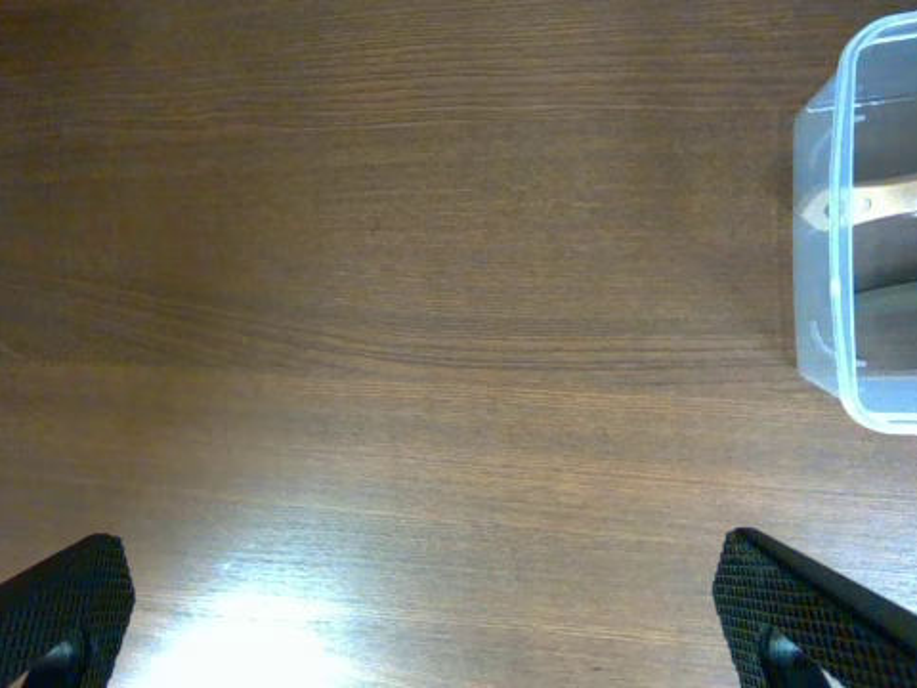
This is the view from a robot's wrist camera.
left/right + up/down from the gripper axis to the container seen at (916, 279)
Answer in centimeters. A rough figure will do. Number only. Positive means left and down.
[-28, 5]

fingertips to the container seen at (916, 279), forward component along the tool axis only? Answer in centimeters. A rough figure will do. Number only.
27

